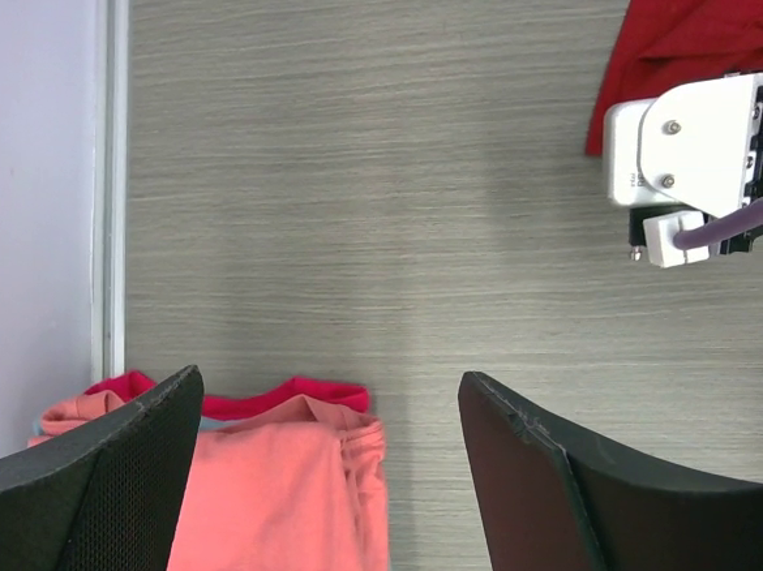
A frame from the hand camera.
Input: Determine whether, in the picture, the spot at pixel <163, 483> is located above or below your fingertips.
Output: Below
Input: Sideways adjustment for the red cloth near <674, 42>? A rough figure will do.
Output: Right: 0.24m
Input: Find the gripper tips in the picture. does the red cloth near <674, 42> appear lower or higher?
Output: Higher
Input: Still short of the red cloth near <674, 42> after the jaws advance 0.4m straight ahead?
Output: Nope
